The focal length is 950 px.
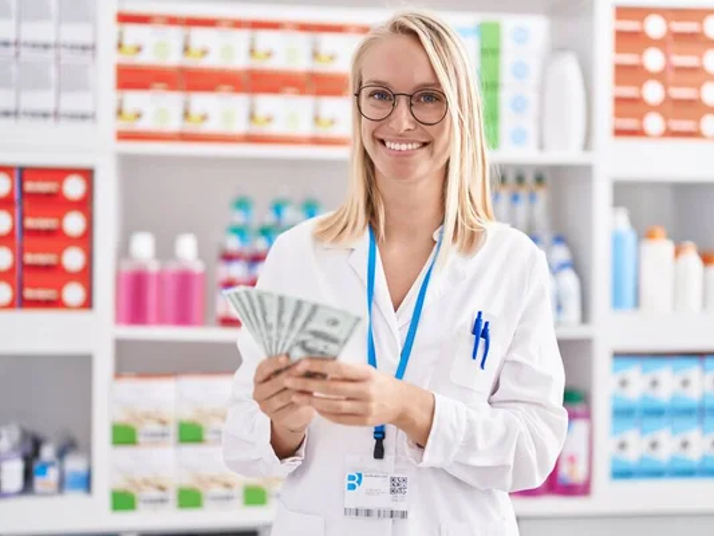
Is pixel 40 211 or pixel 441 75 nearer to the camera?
pixel 441 75

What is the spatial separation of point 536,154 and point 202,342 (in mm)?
1299

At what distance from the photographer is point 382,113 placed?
1.52 m

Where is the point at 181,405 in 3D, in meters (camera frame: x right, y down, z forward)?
(-0.54, 0.42, 2.91)

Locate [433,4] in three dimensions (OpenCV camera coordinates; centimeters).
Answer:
(26, -90, 324)

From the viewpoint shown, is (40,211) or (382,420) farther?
(40,211)

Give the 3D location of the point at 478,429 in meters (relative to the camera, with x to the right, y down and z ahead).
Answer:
(0.19, 0.25, 1.45)

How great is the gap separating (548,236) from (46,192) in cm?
159

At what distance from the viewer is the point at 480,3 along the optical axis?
3.32 meters

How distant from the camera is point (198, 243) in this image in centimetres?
328

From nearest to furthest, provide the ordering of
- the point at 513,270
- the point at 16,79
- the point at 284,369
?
the point at 284,369
the point at 513,270
the point at 16,79

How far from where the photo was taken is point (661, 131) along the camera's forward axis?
305 cm

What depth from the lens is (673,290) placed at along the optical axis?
10.1 feet

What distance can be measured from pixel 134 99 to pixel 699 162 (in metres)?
1.80

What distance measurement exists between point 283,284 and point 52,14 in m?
1.65

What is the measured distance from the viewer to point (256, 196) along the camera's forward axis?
3294 millimetres

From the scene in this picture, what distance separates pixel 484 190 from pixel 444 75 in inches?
9.9

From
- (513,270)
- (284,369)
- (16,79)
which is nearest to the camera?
(284,369)

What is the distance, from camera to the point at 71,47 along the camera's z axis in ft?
9.36

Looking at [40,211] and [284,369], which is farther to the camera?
[40,211]

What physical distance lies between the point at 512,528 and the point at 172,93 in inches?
71.3

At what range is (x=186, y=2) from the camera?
3237 millimetres

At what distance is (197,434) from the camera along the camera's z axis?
114 inches
